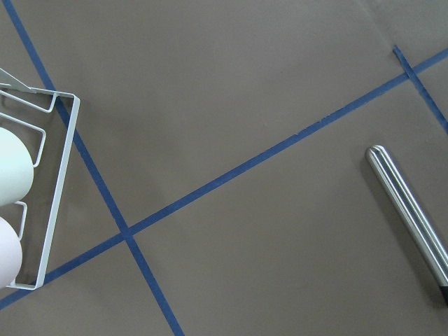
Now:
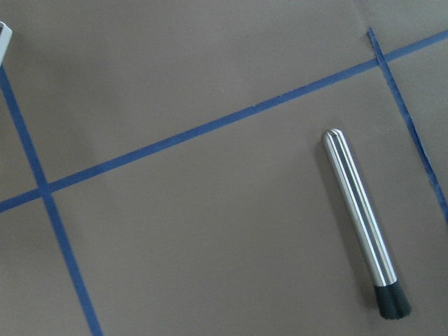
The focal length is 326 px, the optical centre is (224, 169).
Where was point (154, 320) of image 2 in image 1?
out of view
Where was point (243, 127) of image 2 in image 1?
[291, 154]
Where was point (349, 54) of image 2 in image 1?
[379, 73]
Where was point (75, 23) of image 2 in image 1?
[132, 86]
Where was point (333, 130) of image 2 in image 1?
[375, 147]
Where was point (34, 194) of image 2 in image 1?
[118, 239]
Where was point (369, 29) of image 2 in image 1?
[395, 47]
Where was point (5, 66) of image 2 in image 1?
[79, 130]
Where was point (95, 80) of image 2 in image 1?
[156, 133]
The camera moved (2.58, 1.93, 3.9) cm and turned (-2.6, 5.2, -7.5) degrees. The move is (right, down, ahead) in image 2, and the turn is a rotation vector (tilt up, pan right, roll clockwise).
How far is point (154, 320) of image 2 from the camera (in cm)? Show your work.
Match in image 1: out of view, so can't triangulate
Depth by eye ≈ 33.1 cm
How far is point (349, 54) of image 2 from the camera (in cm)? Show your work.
Match in image 1: (379, 73)
Lens distortion: small
With the camera's turn undone = (379, 73) rotated by (2.6, -5.2, 7.5) degrees = (358, 80)
Disparity in y = 80 - 54 = 26 px
Pixels from centre = 80 - 169 = -89 px
Depth = (focal length · move down - pixels from centre · move ahead) / disparity = (326 · 1.93 - (-89) · 3.9) / 26 = (629.18 - (-347.1)) / 26 = 976.28 / 26 = 37.5 cm
